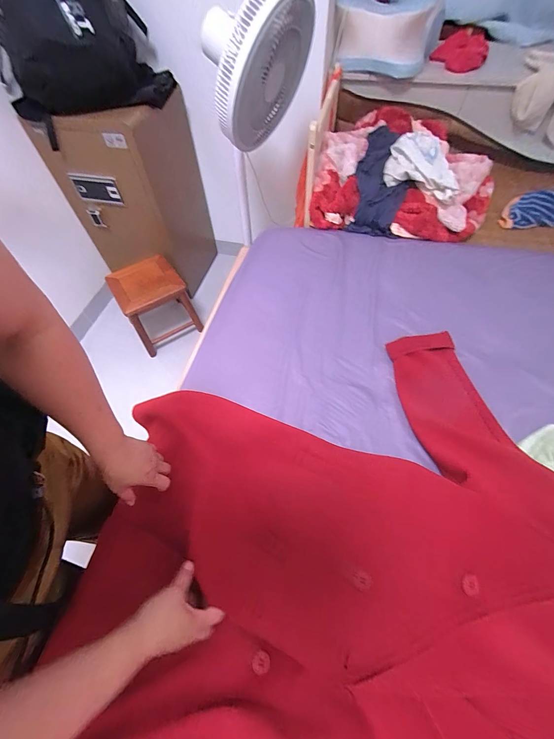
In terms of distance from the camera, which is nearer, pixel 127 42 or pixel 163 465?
pixel 163 465

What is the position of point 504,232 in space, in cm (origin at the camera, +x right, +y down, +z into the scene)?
(65.2, -39.3, 85.8)

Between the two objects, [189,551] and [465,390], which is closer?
[189,551]

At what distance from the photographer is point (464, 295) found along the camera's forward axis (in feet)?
2.327

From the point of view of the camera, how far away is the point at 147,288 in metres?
1.157

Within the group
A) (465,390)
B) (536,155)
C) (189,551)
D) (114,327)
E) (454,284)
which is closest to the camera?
(189,551)

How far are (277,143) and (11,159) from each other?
88.4 centimetres

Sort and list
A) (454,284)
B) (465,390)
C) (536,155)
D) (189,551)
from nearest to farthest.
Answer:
(189,551) < (465,390) < (454,284) < (536,155)

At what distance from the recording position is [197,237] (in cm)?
151.9

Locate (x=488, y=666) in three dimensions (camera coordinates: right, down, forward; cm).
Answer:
(23.6, 33.2, 33.5)

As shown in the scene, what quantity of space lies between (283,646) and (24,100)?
1446mm

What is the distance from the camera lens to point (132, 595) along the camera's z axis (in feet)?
1.467

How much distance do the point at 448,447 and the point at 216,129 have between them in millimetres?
1143

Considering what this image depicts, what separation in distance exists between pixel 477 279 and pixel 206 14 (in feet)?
2.711

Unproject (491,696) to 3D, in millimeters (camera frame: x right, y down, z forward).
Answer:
(233, 355, 326)

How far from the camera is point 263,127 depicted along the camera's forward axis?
80.4 cm

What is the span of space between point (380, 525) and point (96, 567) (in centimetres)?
45.0

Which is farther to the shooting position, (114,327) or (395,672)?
(114,327)

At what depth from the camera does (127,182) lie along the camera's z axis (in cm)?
100.8

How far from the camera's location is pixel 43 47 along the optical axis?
768 mm

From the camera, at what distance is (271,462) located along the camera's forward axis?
52.9 centimetres

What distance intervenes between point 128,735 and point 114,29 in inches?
54.00

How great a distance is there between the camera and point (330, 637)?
0.379 meters
